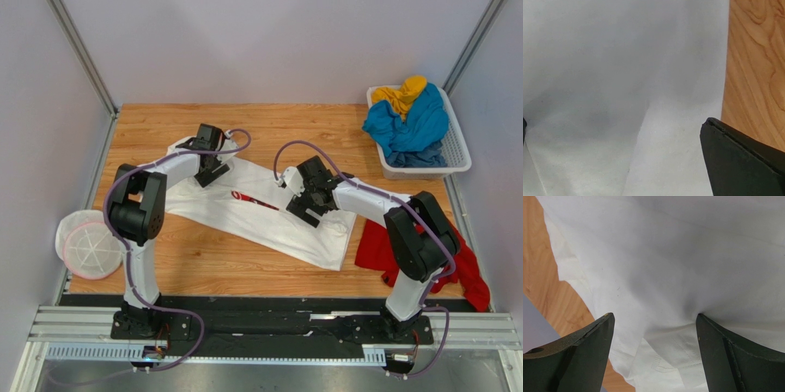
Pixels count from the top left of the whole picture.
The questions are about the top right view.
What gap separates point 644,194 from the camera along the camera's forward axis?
21.4 centimetres

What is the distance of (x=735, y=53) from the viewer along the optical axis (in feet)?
0.611

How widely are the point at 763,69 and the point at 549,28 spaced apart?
137 millimetres

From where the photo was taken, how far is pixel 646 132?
0.186m

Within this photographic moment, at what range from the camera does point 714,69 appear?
7.21 inches

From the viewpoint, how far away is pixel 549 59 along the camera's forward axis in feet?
0.448

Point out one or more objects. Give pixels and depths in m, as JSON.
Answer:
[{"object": "white cloth", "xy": [525, 3], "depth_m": 0.121}]

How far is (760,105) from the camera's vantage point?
0.729 feet

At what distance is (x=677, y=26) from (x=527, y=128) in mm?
92

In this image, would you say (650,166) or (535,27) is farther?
(650,166)

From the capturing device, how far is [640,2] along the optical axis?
0.469ft

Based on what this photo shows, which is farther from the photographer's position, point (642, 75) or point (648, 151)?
point (648, 151)

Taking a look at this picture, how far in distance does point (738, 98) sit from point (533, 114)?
5.07 inches

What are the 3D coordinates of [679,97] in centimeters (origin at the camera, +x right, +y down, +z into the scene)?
(1.4, -0.1, 18.3)

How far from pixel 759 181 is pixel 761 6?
0.115 metres

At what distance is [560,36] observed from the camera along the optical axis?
0.134m

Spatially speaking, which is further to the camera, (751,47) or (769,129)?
(769,129)

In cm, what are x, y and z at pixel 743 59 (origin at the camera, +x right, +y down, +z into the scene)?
(5.2, -2.3, 19.2)
